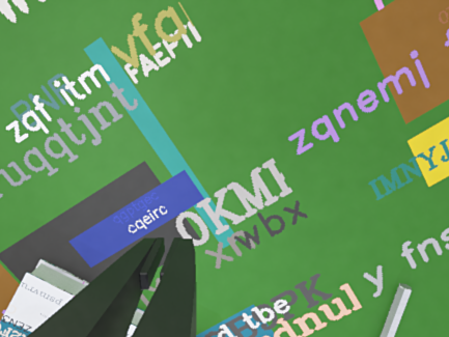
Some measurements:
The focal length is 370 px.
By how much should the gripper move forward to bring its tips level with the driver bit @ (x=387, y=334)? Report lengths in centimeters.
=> 7.5 centimeters
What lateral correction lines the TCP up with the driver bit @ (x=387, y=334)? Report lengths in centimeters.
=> 11.5 centimeters to the right
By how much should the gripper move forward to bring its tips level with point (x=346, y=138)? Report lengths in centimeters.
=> 8.2 centimeters
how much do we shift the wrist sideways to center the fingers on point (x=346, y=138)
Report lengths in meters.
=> 0.081 meters to the right
